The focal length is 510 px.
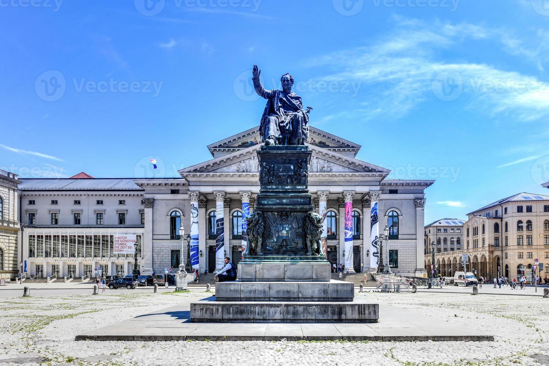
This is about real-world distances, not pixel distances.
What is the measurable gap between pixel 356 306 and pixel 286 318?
5.86 ft

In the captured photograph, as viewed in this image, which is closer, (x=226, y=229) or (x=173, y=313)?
(x=173, y=313)

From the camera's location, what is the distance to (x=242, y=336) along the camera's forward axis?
36.5 feet

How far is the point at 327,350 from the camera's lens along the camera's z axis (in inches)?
401

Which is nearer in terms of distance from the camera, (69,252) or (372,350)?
(372,350)

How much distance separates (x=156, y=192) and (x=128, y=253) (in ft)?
34.5

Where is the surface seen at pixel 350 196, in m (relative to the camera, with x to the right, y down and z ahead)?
(9.77, 1.74, 65.81)

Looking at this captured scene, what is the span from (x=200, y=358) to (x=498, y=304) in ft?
81.4

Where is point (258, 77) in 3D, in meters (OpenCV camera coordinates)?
(-0.47, -3.10, 15.07)

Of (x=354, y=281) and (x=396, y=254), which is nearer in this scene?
(x=354, y=281)

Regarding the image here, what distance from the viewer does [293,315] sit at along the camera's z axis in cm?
1275

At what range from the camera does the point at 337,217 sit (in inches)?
2862

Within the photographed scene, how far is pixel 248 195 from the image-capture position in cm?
6531

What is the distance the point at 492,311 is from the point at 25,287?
33386 mm

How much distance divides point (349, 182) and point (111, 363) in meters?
58.7

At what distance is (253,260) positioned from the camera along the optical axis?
13781 mm

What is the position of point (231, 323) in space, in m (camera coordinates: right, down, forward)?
(-1.06, 3.45, 12.62)

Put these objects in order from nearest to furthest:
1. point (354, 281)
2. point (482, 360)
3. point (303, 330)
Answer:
point (482, 360) → point (303, 330) → point (354, 281)

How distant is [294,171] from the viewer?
1439 centimetres

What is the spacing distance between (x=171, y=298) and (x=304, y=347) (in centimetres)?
2589

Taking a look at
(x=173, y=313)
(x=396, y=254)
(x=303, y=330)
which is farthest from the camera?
(x=396, y=254)

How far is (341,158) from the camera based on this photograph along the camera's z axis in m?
65.8

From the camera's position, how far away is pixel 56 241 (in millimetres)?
77812
